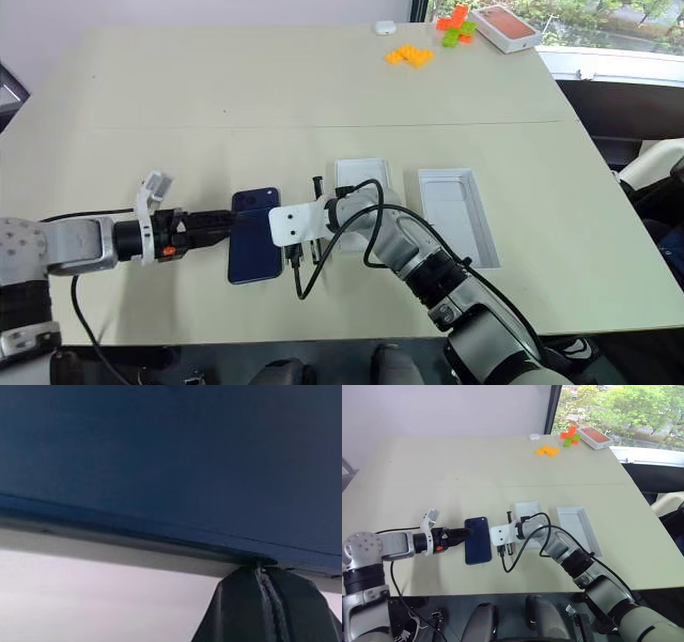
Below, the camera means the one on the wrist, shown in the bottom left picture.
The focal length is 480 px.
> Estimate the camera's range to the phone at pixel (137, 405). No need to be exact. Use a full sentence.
Seen from the camera, the phone at pixel (137, 405) lies at a depth of 9 centimetres.
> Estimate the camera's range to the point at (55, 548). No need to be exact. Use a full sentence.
Seen from the camera, the point at (55, 548) lies at a depth of 8 centimetres.
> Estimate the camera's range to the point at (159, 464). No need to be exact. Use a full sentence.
Seen from the camera, the point at (159, 464) lies at a depth of 9 centimetres.
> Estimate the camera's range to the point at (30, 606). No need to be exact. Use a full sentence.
Seen from the camera, the point at (30, 606) lies at a depth of 8 centimetres.
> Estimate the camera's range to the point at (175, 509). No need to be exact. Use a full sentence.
Seen from the camera, the point at (175, 509) lies at a depth of 9 centimetres.
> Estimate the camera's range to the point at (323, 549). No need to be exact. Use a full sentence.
Seen from the camera, the point at (323, 549) lies at a depth of 10 centimetres.
